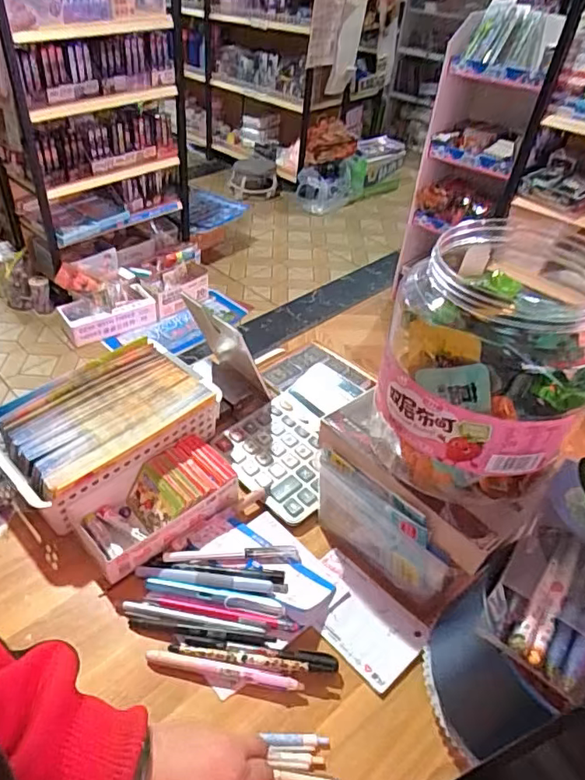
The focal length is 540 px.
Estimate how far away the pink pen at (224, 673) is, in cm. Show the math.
Edge pixels: (145, 658), (303, 690)
Physical size across the line of sight ≈ 14.4 cm
Size in pixels = √((303 − 145)² + (690 − 658)²) = 161 px
Distance from the camera = focal length × physical size / size in pixels = 540 × 14.4 / 161 = 48.3 cm
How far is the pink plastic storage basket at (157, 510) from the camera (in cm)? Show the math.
Edge pixels: (86, 552), (227, 459)
Physical size across the line of sight ≈ 18.5 cm
Size in pixels = √((227 − 86)² + (552 − 459)²) = 169 px
Distance from the camera = focal length × physical size / size in pixels = 540 × 18.5 / 169 = 59.1 cm
